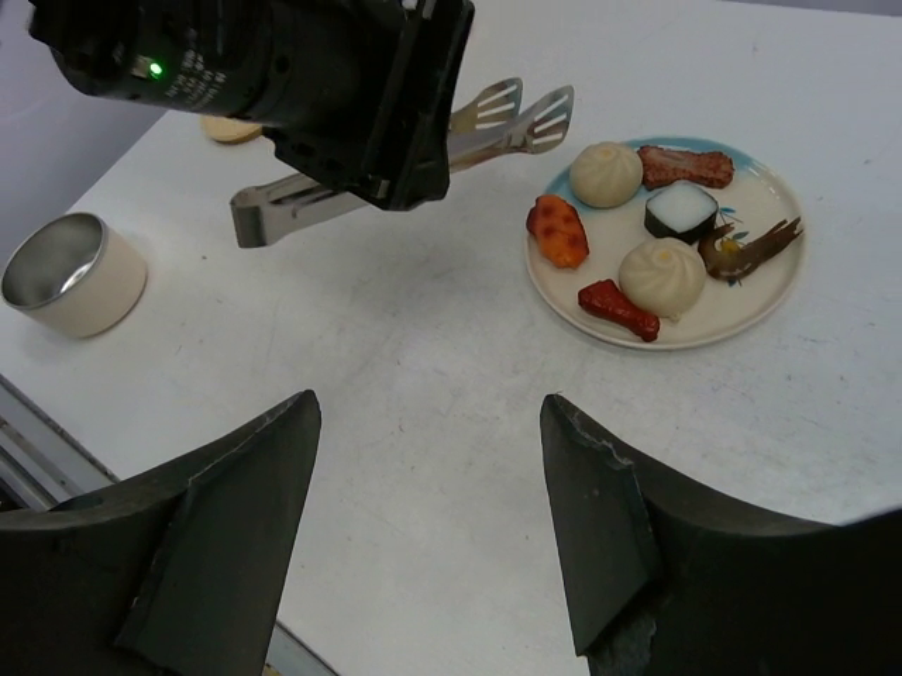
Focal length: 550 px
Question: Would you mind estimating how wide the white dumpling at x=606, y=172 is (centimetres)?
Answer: about 5.8 cm

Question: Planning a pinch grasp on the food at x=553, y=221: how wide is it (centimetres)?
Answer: about 4.0 cm

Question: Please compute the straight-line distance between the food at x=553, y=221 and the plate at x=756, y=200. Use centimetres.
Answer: about 16.2 cm

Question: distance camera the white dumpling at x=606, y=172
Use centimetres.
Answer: about 44.3 cm

